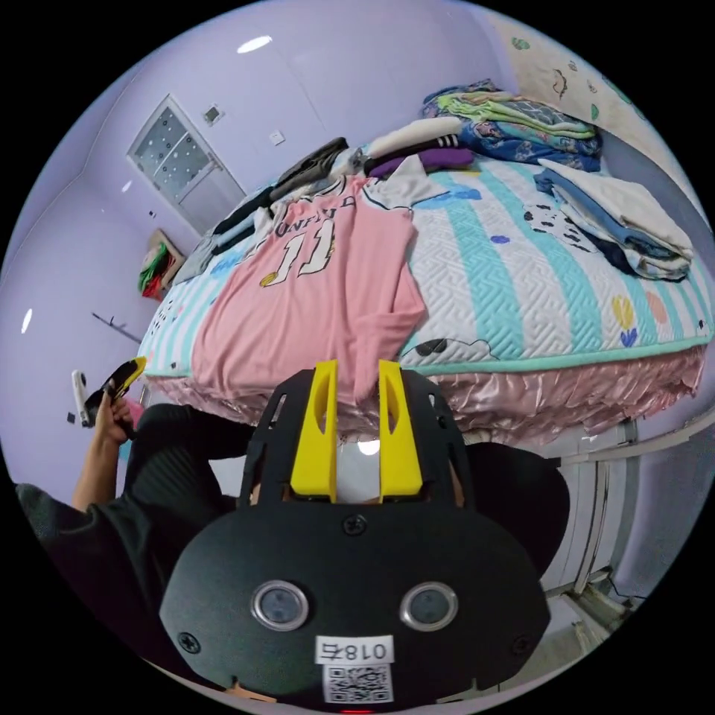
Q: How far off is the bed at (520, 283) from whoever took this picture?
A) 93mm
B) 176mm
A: B) 176mm
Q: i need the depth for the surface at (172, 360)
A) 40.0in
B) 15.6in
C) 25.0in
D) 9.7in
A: B) 15.6in
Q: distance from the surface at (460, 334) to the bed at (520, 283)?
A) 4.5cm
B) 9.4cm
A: B) 9.4cm
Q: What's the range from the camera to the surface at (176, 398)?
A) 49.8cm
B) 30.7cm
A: A) 49.8cm
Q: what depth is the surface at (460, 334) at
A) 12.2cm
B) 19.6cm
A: B) 19.6cm
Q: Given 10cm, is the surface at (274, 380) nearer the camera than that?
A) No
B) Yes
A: A) No
